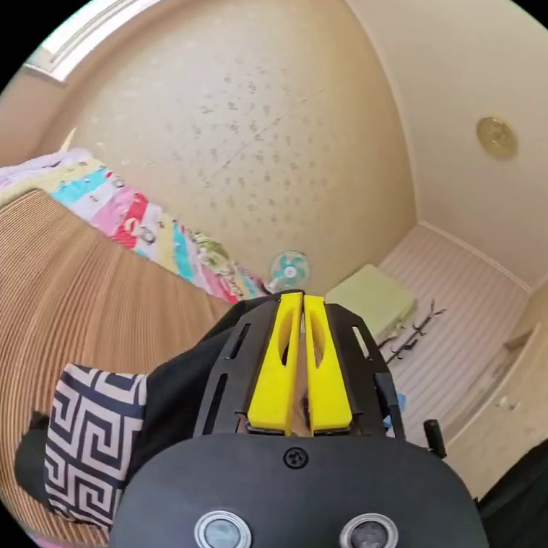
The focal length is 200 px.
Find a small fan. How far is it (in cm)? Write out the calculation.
Pixel: (289, 269)
Endpoints: (270, 271), (308, 271)
Size in the image = 308 - 270 = 38 px
Physical size ~ 35.4 cm
Depth = focal length * physical size / size in the image = 200 * 35.4 / 38 = 186.3 cm
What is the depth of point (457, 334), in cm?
227.6
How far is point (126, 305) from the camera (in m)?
0.424
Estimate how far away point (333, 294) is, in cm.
280.6
